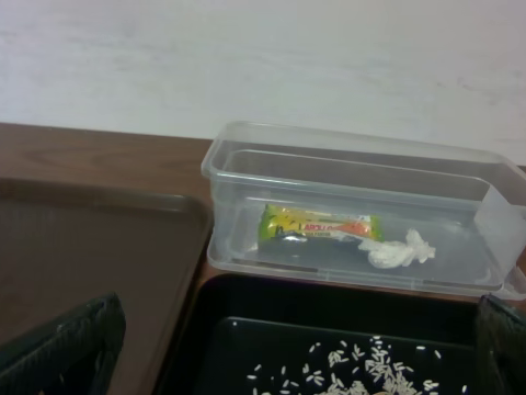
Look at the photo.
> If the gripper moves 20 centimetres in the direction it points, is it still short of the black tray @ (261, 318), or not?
no
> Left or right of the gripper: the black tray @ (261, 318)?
left
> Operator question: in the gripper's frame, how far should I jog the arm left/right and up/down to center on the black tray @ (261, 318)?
left: 2.8 centimetres, then down: 14.5 centimetres
